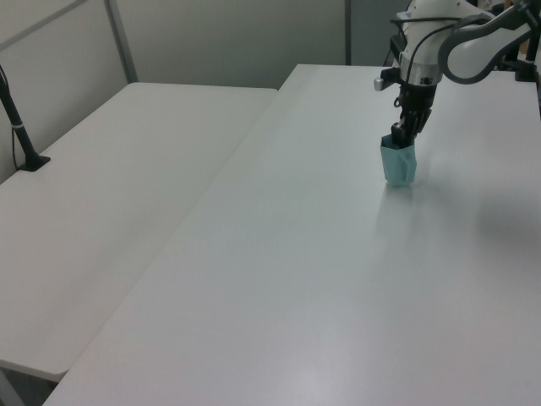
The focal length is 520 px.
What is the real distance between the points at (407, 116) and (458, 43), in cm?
23.2
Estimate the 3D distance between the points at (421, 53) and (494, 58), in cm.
16.1
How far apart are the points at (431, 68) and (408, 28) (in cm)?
9.2
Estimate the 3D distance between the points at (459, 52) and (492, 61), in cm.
6.0
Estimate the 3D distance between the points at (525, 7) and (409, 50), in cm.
24.1
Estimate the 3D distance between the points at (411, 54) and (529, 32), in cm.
23.4
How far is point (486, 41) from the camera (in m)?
0.903
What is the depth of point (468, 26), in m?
0.945
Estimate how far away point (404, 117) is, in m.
1.137
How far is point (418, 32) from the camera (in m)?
1.018
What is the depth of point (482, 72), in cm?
93.4
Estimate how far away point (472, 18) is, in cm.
97.7
